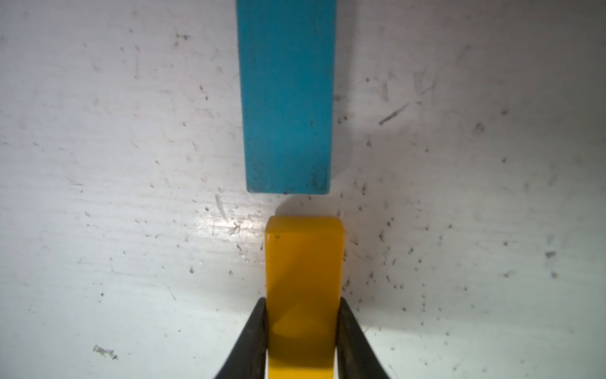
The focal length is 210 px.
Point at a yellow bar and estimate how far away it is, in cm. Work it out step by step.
Pixel: (304, 241)
Edges: (267, 297), (339, 297)
Apparent size = 339 − 267 = 72 px
Physical size ≈ 2.8 cm
Distance = focal length × physical size ÷ apparent size = 210 × 2.8 ÷ 72 = 8.2 cm
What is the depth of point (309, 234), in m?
0.078
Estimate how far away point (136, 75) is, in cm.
8.2
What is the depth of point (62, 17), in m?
0.078
